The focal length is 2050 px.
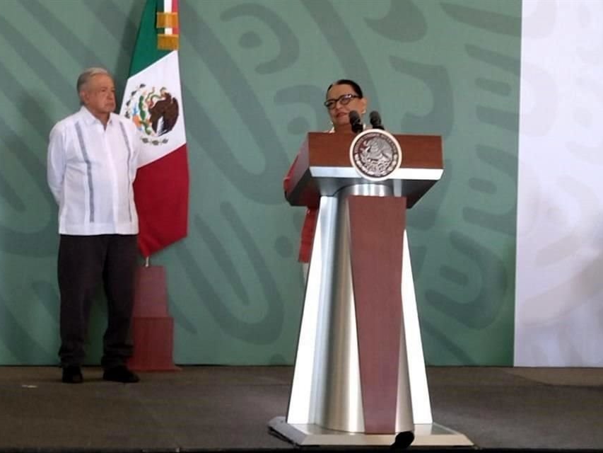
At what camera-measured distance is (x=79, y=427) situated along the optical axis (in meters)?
6.89

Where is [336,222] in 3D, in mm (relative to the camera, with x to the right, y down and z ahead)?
(110, -12, 6532)

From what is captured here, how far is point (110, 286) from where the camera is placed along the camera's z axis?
10.2 meters

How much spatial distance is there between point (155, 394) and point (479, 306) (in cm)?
373

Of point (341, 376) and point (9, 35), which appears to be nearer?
point (341, 376)

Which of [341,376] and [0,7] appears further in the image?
[0,7]

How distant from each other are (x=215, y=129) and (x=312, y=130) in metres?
0.59

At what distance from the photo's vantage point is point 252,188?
11.7 meters

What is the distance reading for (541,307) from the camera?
40.6 feet

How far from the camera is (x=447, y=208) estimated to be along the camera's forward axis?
12123mm

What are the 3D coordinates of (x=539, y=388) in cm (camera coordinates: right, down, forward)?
(117, 79, 1009)

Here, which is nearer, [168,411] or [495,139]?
[168,411]

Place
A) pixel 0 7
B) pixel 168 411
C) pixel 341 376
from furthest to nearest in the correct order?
pixel 0 7, pixel 168 411, pixel 341 376

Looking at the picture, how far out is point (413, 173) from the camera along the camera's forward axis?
6.29 meters

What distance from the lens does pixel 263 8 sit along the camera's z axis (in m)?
11.7

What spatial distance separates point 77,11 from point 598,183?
3.41 metres

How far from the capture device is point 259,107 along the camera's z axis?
11.7 m

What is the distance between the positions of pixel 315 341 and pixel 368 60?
560cm

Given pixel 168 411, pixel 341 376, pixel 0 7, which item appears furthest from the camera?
pixel 0 7

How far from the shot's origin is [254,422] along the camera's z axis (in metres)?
7.31

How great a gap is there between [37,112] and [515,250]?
119 inches

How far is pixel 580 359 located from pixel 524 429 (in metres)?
5.31

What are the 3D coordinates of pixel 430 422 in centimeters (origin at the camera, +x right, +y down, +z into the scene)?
(41, 62, 651)
